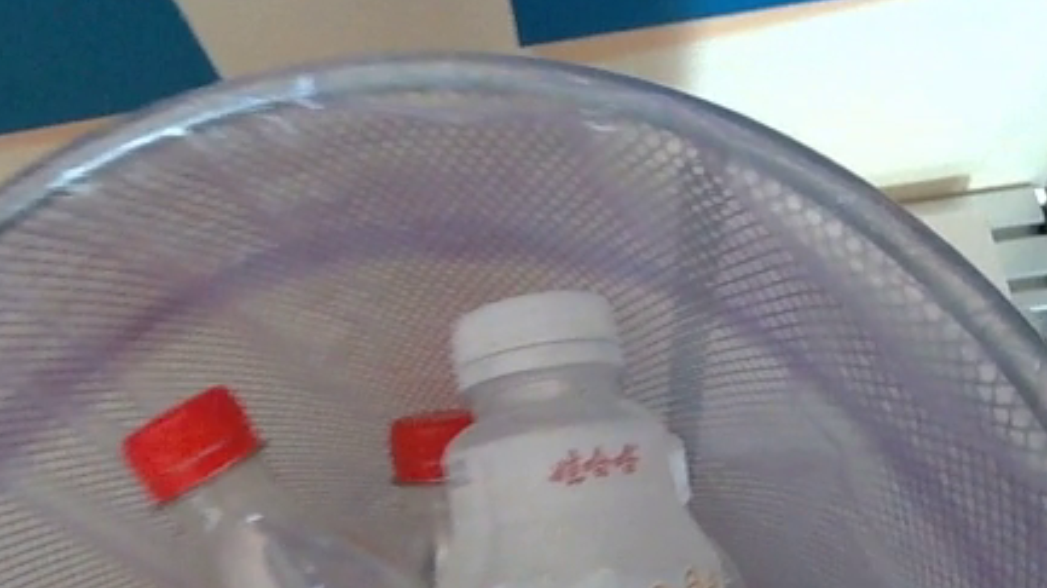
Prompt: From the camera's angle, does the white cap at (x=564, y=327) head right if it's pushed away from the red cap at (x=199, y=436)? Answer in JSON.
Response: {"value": "yes"}

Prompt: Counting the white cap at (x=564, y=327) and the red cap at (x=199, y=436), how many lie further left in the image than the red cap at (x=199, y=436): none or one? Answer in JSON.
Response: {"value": "none"}

